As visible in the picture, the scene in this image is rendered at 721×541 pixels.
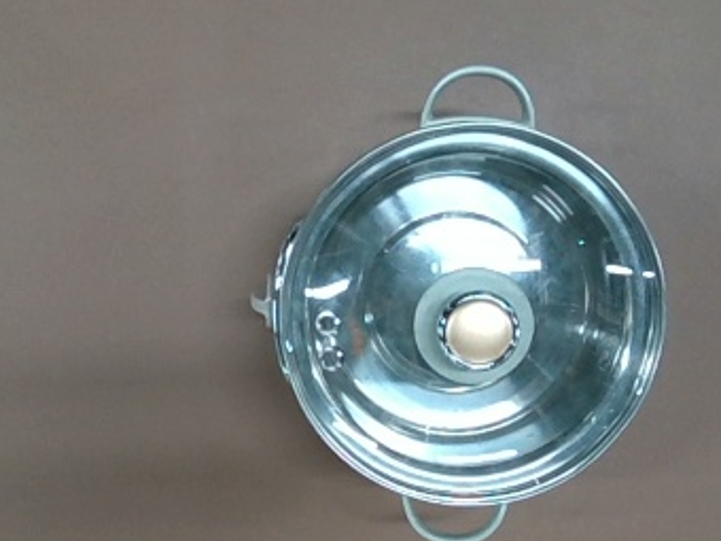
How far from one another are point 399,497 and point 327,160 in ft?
0.907

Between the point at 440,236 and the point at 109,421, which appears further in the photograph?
the point at 109,421

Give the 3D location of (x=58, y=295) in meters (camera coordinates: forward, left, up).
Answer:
(0.656, 0.242, -0.021)

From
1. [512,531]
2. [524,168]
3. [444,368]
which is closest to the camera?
[444,368]

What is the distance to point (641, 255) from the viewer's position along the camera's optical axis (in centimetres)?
54.5

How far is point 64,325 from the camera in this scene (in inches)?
25.86

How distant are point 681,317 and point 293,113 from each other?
342mm

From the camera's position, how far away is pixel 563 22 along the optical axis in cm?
63.5

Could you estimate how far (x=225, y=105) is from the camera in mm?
644

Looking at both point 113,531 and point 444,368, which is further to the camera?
point 113,531

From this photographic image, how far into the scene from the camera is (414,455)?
55.4 centimetres

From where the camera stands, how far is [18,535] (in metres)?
0.668

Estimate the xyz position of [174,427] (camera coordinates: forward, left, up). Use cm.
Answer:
(66.0, 15.1, -12.8)

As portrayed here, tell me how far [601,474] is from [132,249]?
0.416 meters

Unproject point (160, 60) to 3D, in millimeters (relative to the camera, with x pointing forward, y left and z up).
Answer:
(643, 154, 161)

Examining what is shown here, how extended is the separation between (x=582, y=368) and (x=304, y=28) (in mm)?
327

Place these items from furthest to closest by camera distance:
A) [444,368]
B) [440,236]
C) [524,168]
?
[440,236], [524,168], [444,368]

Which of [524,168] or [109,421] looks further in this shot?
[109,421]

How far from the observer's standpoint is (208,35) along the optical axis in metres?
0.641

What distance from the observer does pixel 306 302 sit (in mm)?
544

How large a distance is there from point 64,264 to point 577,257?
0.395m

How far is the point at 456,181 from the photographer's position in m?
0.587
